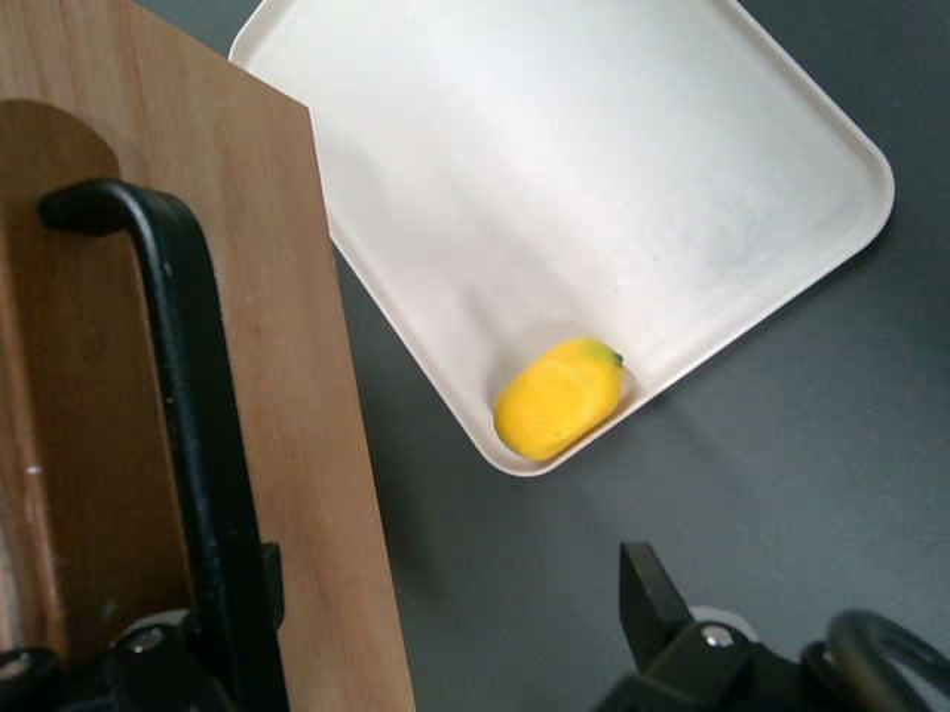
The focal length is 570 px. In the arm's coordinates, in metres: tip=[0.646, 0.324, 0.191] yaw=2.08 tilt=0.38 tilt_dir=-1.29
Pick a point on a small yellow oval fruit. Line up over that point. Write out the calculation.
Small yellow oval fruit: pixel (569, 389)
Spot straight below the gripper: (578, 438)
Error right in the image: about -0.003 m
Error up in the image: about 0.028 m
Image right, in the arm's axes = (cos(yaw), sin(yaw)) = (cos(2.08), sin(2.08)) = (-0.487, 0.873)
Image up, in the arm's axes = (-sin(yaw), cos(yaw)) = (-0.873, -0.487)
Move = error right * image right + error up * image up = -0.003 * (-0.487, 0.873) + 0.028 * (-0.873, -0.487) = (-0.023, -0.016) m
New position = tip + move = (0.646, 0.324) + (-0.023, -0.016) = (0.623, 0.308) m
Distance to move = sqrt((-0.023)^2 + (-0.016)^2) = 0.028 m
Lined up to begin with (within 0.02 m)? 0.028 >= 0.02, so no
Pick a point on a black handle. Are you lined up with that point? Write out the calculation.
Black handle: pixel (229, 582)
Spot straight below the gripper: (578, 438)
Error right in the image: about -0.016 m
Error up in the image: about 0.015 m, after correcting for the viewing angle (in raw pixels, the point is below the landing spot)
Image right, in the arm's axes = (cos(yaw), sin(yaw)) = (cos(2.08), sin(2.08)) = (-0.487, 0.873)
Image up, in the arm's axes = (-sin(yaw), cos(yaw)) = (-0.873, -0.487)
Move = error right * image right + error up * image up = -0.016 * (-0.487, 0.873) + 0.015 * (-0.873, -0.487) = (-0.005, -0.021) m
New position = tip + move = (0.646, 0.324) + (-0.005, -0.021) = (0.641, 0.303) m
Distance to move = sqrt((-0.005)^2 + (-0.021)^2) = 0.022 m
Lined up (within 0.02 m)? 0.022 >= 0.02, so no
